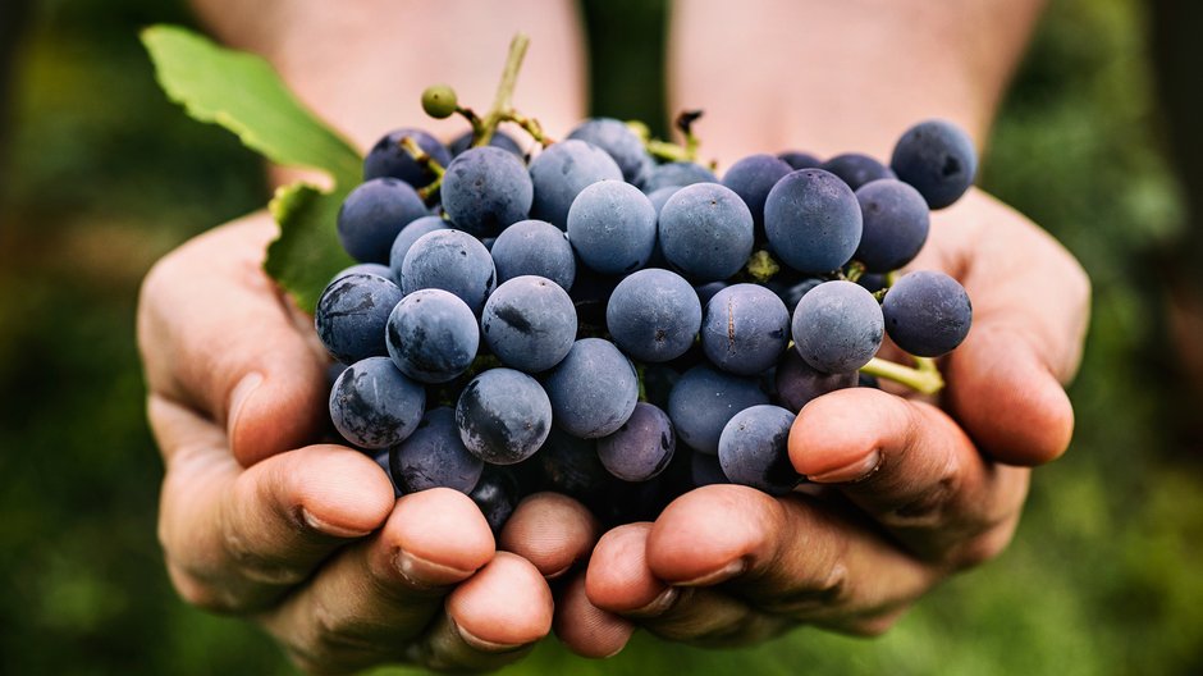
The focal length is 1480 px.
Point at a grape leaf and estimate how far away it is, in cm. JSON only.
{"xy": [270, 136], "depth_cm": 28.1}
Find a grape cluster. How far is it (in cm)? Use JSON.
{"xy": [622, 309], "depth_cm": 22.7}
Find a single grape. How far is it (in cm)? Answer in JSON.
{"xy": [709, 405], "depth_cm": 23.1}
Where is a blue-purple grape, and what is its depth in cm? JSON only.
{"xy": [375, 403], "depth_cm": 22.2}
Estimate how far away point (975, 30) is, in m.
0.39
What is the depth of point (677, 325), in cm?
22.7
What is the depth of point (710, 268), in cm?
23.4
